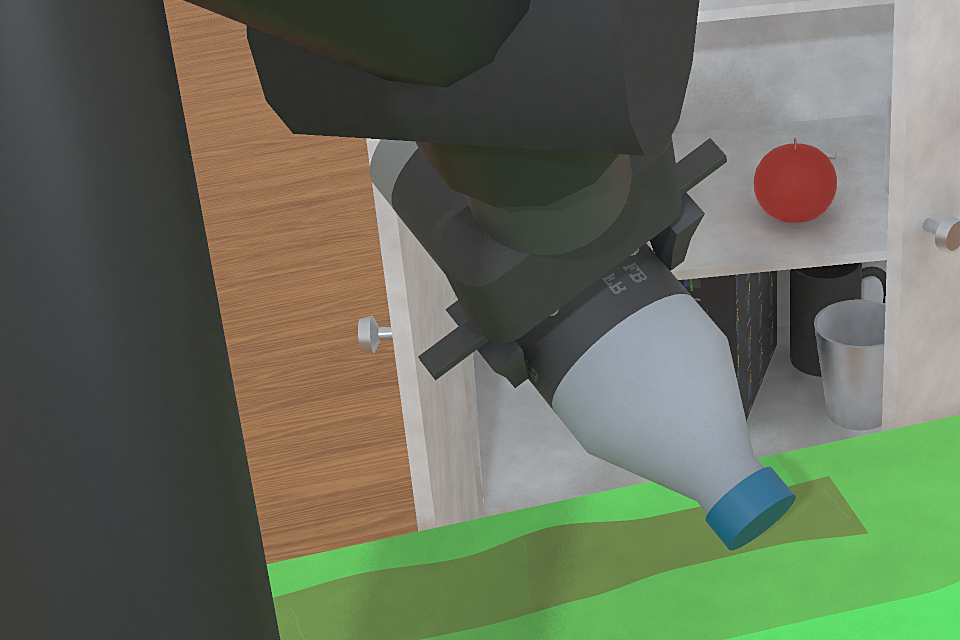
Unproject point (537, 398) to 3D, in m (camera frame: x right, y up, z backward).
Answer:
(0.059, -0.081, -1.902)

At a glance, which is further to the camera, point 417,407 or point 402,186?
point 417,407

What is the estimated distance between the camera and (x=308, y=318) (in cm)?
257.4

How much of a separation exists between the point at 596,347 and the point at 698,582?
0.12 meters

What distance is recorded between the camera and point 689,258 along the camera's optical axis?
1639 mm

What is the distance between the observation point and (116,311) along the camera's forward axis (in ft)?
0.94

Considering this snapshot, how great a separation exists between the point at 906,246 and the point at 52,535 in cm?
118.5

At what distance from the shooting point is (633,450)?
0.65 metres

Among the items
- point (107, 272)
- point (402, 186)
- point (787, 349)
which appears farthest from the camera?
point (787, 349)

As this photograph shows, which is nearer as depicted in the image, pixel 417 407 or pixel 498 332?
pixel 498 332

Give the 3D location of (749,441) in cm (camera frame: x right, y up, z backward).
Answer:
(9.5, -4.3, -65.2)

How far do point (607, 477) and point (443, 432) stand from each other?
13.11 inches

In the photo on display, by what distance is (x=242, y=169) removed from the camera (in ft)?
9.84

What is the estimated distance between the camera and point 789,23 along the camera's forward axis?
5.904 feet

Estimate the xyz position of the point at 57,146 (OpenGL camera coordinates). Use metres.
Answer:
(-0.062, 0.025, -0.270)

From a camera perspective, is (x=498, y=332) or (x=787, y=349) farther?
(x=787, y=349)

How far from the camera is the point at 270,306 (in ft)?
8.57

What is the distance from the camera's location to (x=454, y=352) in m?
0.62

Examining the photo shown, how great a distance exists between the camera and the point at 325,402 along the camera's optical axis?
7.834 feet

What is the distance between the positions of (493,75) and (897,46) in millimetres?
973

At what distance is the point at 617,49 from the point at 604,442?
0.27 meters

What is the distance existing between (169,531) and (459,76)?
150mm

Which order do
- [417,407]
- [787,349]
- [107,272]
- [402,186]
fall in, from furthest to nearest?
[787,349], [417,407], [402,186], [107,272]
